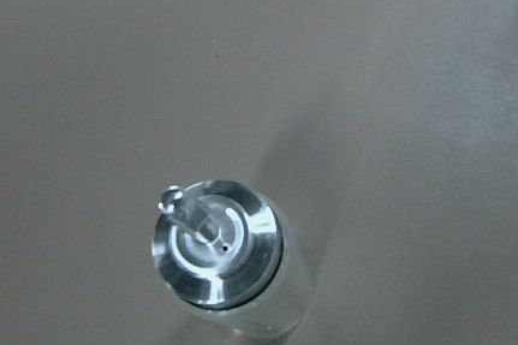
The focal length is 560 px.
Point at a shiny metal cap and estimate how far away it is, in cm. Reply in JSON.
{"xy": [219, 239], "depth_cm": 21.6}
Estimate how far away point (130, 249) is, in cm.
39.0
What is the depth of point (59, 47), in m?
0.444
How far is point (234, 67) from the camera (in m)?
0.433
